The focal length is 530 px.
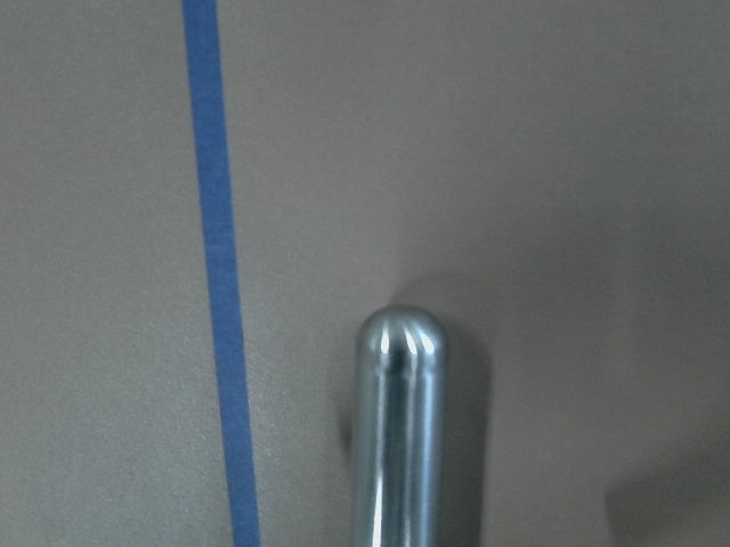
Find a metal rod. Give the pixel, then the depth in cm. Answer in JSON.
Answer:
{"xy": [398, 445], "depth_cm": 13.2}

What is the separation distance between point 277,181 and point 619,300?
94 mm

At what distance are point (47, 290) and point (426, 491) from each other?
13.4cm

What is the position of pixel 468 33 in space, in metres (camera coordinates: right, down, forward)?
(0.024, -0.058, 0.126)

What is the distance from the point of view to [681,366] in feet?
0.439

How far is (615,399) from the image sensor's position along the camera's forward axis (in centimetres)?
14.0

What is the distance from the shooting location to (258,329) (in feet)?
0.517

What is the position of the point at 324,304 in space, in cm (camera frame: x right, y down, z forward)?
(-1.2, 0.8, 15.1)

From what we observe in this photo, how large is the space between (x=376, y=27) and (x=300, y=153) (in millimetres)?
37

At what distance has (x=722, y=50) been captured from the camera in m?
0.116

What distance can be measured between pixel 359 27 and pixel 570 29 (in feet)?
0.163

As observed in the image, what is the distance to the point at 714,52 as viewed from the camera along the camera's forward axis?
0.383ft

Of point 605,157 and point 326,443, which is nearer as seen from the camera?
point 605,157

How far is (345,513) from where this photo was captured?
166 mm

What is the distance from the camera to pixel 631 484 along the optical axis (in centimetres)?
14.4

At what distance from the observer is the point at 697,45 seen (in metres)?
0.117

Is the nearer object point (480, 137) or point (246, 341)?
point (480, 137)
